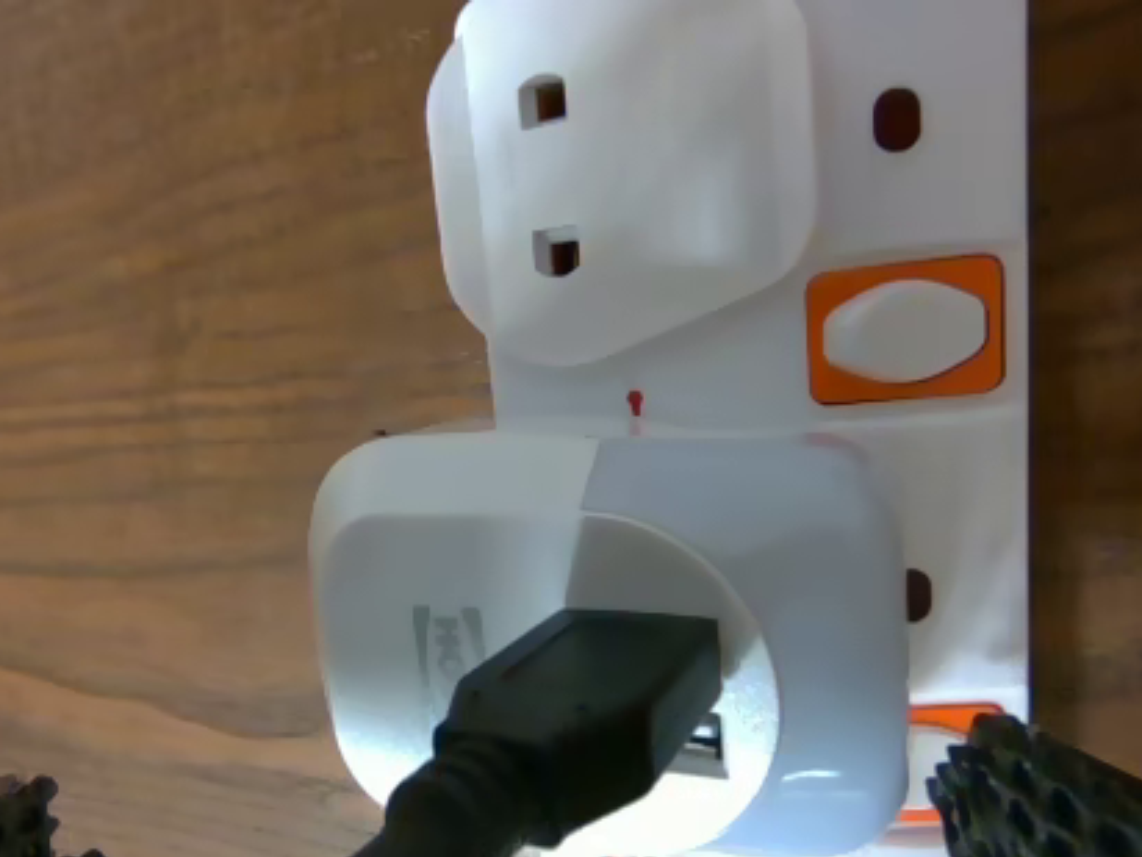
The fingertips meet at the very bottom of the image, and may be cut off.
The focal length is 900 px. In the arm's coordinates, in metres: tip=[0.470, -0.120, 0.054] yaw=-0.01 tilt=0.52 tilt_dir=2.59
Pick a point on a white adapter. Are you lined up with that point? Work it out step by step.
White adapter: at (417, 600)
Going straight down, the gripper lands at: (638, 639)
Gap right in the picture: about -0.009 m
Gap up in the picture: about 0.022 m
Picture right, in the arm's axes = (cos(yaw), sin(yaw)) = (cos(-0.01), sin(-0.01)) = (1.000, -0.010)
Picture up, in the arm's axes = (-sin(yaw), cos(yaw)) = (0.010, 1.000)
Move = gap right * picture right + gap up * picture up = -0.009 * (1.000, -0.010) + 0.022 * (0.010, 1.000) = (-0.009, 0.022) m
New position = tip + move = (0.470, -0.120) + (-0.009, 0.022) = (0.461, -0.098) m
Distance to move = sqrt((-0.009)^2 + 0.022^2) = 0.024 m
Lined up (within 0.02 m)? 0.024 >= 0.02, so no
